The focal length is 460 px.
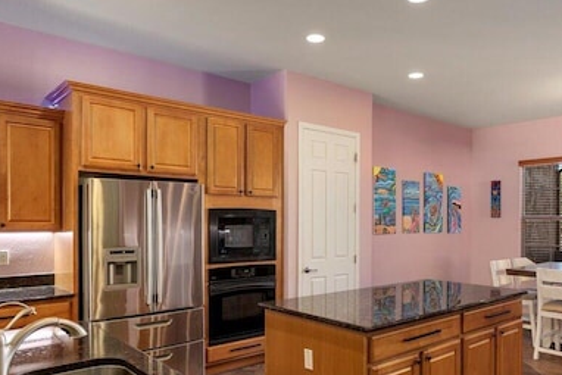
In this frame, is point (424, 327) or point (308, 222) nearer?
point (424, 327)

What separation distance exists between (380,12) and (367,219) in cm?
244

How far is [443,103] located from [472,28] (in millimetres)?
2202

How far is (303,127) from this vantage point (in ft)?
14.6

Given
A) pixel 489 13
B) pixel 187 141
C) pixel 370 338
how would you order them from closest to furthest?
1. pixel 370 338
2. pixel 489 13
3. pixel 187 141

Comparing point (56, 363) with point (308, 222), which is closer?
point (56, 363)

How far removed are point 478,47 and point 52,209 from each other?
11.6 feet

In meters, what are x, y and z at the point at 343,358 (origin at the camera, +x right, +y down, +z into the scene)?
(0.31, 0.85, 2.18)

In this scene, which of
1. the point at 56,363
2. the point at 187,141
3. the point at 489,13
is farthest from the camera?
the point at 187,141

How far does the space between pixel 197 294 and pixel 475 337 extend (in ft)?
7.05

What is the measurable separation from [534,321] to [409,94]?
278 centimetres

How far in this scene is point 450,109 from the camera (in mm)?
5699

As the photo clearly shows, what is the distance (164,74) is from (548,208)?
517cm

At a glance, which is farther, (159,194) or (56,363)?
(159,194)

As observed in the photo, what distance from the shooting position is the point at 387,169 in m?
5.64

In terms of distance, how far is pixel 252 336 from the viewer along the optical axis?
4009 mm

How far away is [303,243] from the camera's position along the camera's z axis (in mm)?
4358

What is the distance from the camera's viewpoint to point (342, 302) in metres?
2.63

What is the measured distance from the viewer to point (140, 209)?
3.47 metres

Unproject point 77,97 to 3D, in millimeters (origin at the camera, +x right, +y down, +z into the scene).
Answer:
(-1399, -612, 3375)

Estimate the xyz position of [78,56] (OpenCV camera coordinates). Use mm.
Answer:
(-1604, -1038, 3923)

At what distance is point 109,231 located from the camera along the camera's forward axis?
3336 mm

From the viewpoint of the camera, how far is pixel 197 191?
148 inches
